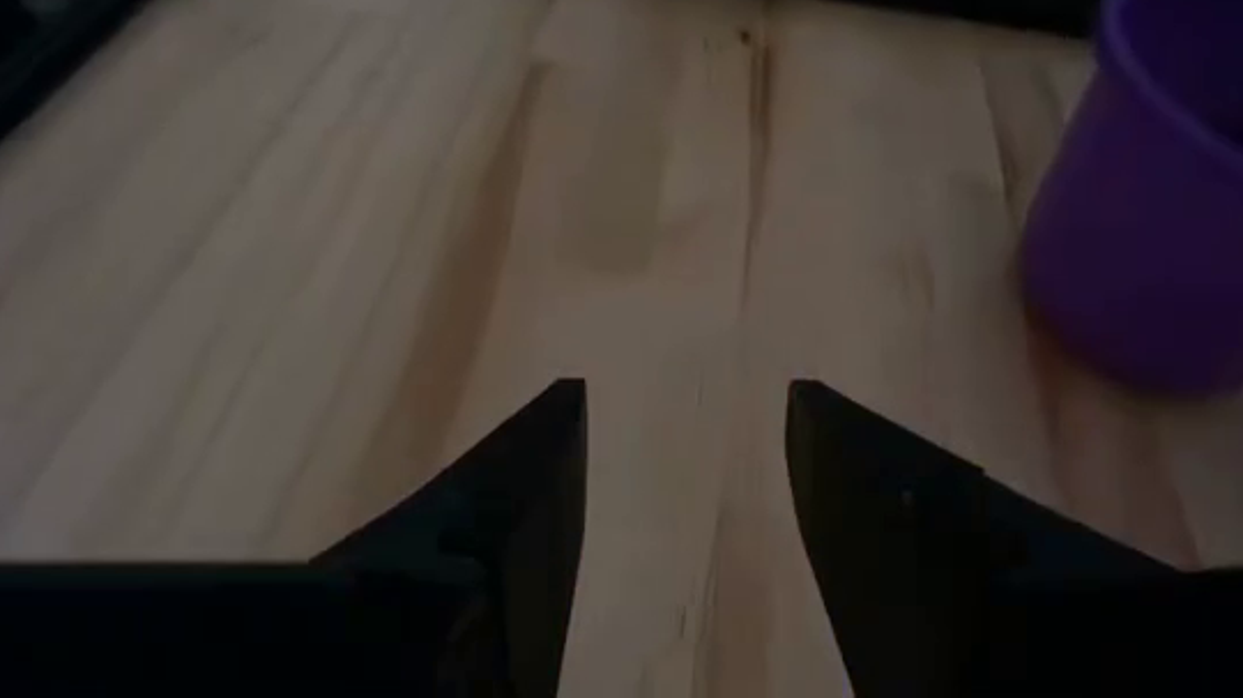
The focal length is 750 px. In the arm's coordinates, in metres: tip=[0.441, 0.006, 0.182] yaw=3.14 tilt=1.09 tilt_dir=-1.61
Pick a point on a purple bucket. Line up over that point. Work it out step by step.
Purple bucket: pixel (1191, 226)
Spot straight below the gripper: below the picture
Gap right in the picture ≈ 0.186 m
Gap up in the picture ≈ 0.123 m
Picture right, in the arm's axes = (cos(yaw), sin(yaw)) = (cos(3.14), sin(3.14)) = (-1.000, 0.002)
Picture up, in the arm's axes = (-sin(yaw), cos(yaw)) = (-0.002, -1.000)
Move = gap right × picture right + gap up × picture up = 0.186 × (-1.000, 0.002) + 0.123 × (-0.002, -1.000) = (-0.186, -0.123) m
Goal = tip + move = (0.441, 0.006) + (-0.186, -0.123) = (0.255, -0.117) m
Distance to move = √((-0.186)² + (-0.123)²) = 0.223 m
Lined up already (within 0.02 m)? 0.223 ≥ 0.02, so no
